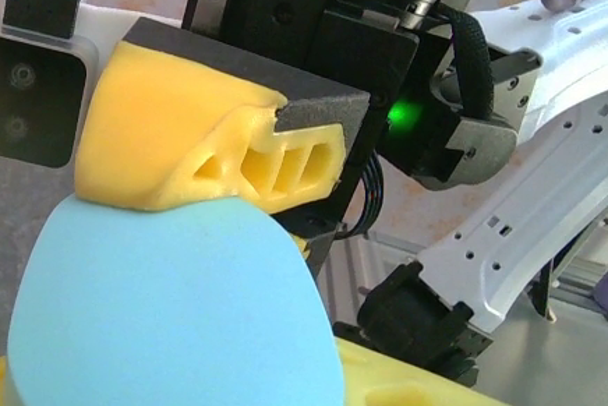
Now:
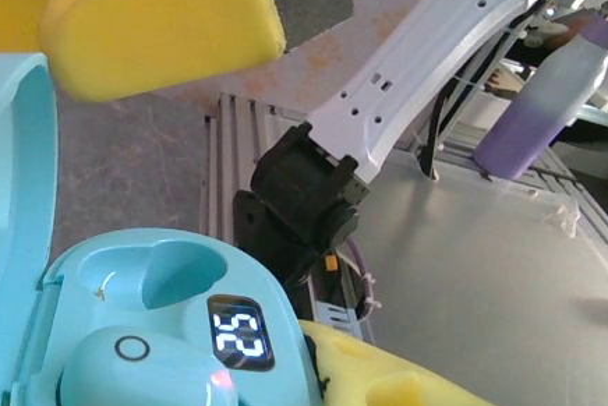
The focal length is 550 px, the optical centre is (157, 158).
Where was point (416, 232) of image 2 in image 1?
[535, 381]
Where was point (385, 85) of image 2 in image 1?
[504, 230]
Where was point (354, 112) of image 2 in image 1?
[470, 255]
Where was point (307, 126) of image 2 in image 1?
[417, 265]
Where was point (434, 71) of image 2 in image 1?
[563, 219]
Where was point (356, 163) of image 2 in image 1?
[471, 312]
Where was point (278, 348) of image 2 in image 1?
moved
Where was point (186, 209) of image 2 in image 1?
hidden
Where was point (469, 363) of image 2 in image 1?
out of view
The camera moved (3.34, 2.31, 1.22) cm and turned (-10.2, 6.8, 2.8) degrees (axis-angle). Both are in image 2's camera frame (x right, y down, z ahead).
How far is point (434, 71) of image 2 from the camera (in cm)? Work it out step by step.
Match in image 1: (563, 219)
Lens distortion: small
With the camera's turn undone = (563, 219) rotated by (10.2, -6.8, -2.8) degrees = (470, 103)
Parallax in x = 470 - 434 = 36 px
Pixels from centre = 470 - 157 = 313 px
Depth = (focal length * move right - pixels from centre * move ahead) / parallax = (550 * 3.34 - 313 * 1.22) / 36 = (1837 - 381.86) / 36 = 1455.14 / 36 = 40.4 cm
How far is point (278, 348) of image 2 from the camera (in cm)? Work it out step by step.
Match in image 1: it moved, so can't triangulate
Depth ~ 7.3 cm
